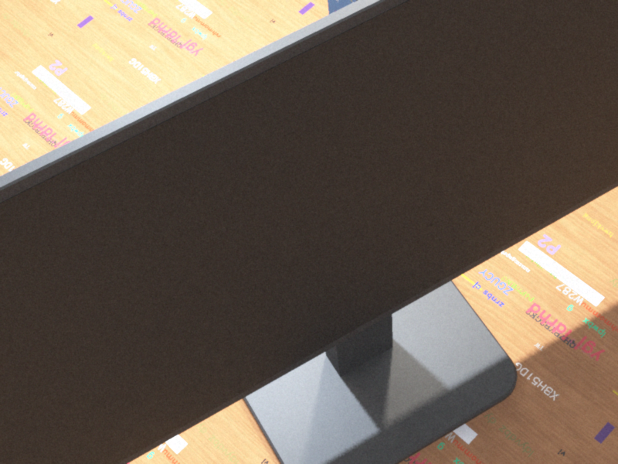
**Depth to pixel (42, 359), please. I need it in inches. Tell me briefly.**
Roughly 24.2 inches from the viewpoint.

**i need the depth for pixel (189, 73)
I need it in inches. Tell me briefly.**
About 43.9 inches from the camera.

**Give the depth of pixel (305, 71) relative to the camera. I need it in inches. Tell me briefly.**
About 21.2 inches.

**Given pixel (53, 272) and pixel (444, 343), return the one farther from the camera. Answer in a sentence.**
It's pixel (444, 343).

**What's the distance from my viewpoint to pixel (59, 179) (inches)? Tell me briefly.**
About 19.7 inches.

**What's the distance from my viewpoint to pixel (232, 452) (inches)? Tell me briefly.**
About 35.1 inches from the camera.

